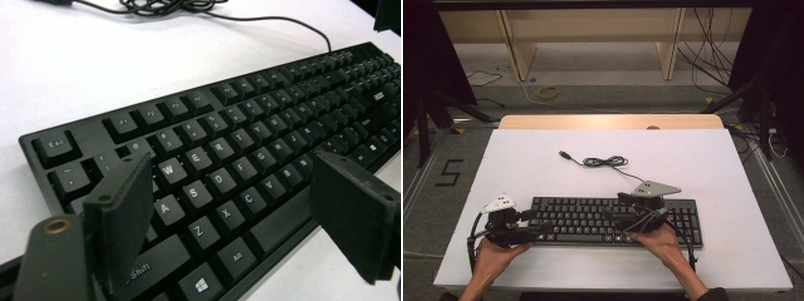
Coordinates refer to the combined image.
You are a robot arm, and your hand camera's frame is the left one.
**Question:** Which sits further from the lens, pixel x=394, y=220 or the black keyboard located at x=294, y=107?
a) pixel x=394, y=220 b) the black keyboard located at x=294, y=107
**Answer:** b)

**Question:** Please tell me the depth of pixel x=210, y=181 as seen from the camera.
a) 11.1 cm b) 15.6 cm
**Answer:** b)

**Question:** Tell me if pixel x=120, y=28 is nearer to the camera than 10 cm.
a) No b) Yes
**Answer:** a)

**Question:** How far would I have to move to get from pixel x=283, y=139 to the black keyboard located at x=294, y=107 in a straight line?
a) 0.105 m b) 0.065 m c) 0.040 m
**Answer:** c)

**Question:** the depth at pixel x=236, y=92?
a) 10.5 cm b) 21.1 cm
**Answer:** b)

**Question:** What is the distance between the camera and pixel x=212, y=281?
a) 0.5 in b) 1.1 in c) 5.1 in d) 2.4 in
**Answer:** c)

